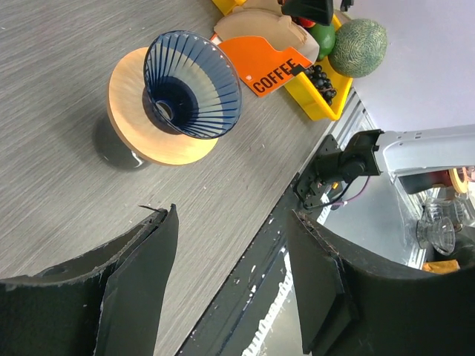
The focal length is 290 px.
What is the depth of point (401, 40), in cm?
67.2
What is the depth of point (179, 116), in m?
0.302
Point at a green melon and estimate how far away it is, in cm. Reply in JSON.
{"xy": [358, 52], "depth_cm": 59.3}
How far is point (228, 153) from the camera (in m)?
0.504
